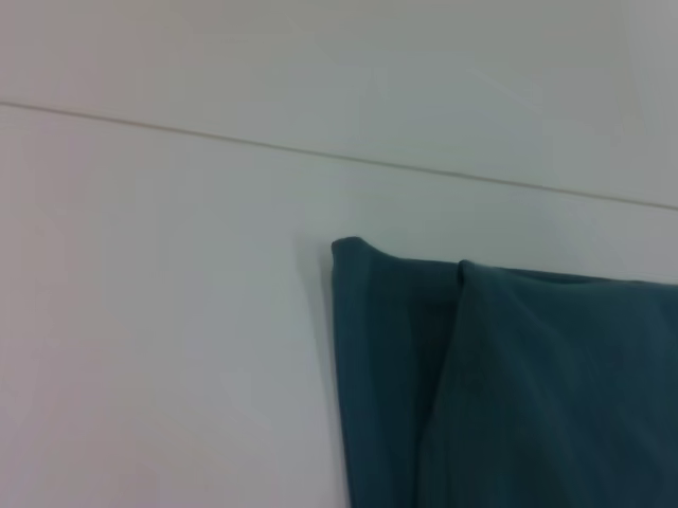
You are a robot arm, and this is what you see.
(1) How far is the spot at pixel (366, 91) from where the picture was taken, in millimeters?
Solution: Maybe 334 millimeters.
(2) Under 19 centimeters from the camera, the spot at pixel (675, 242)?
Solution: nope
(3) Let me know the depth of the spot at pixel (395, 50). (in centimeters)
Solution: It's roughly 36 centimeters from the lens.
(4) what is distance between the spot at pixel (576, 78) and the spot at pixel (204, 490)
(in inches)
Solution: About 13 inches apart.
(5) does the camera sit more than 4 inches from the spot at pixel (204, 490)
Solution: yep
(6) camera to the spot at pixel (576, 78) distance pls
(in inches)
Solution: Roughly 16 inches.
